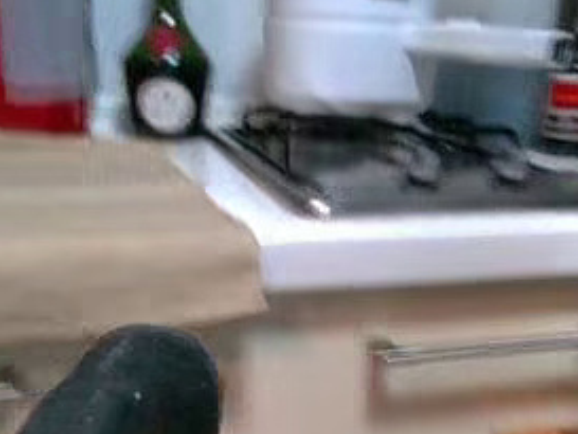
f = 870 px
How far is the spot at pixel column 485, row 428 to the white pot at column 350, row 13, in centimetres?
That's roughly 43.5 cm.
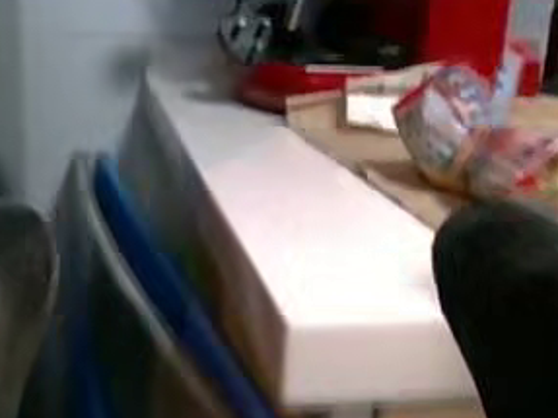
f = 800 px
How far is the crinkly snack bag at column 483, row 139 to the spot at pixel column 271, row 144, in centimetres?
That's roughly 17.4 cm.
